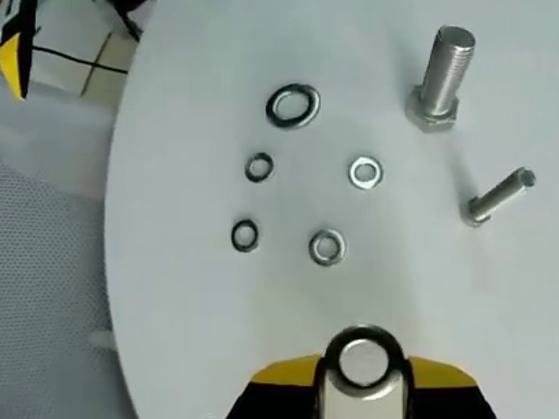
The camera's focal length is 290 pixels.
Q1. Which has the larger distance to the camera, the spot at pixel 225,66 or the spot at pixel 123,97?
A1. the spot at pixel 123,97

Q2. Depth of the spot at pixel 314,411 from the viewer? Report lengths in m.
A2. 0.07 m

Q3. depth check: the spot at pixel 371,300 beyond the spot at pixel 104,254? (Y/N)
A3. N

Q4. Please report the distance between the lens and the spot at pixel 380,355. Report lengths in m.
A4. 0.13 m

Q5. Compute the depth of the spot at pixel 404,80 in camera coordinates. Report lengths in m.
A5. 0.17 m

Q6. What is the true 3D distance from the spot at pixel 123,97 to the spot at pixel 380,355? Report lengths in m.
A6. 0.31 m

